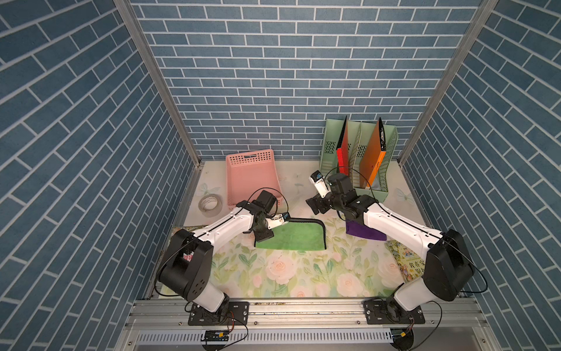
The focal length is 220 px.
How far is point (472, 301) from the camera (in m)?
0.79
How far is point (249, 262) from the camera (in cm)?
86.6
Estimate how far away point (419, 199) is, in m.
1.13
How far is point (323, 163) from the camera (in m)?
1.21
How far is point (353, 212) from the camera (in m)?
0.62
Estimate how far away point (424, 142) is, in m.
1.08
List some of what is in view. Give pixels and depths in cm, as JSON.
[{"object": "aluminium base rail", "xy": [310, 324], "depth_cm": 73.6}, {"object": "clear packing tape roll", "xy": [210, 205], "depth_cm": 102.8}]
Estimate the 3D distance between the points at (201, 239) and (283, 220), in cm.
37.6
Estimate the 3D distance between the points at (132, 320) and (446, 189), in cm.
129.4
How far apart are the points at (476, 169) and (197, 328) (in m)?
1.12
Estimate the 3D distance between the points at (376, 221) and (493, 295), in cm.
54.5
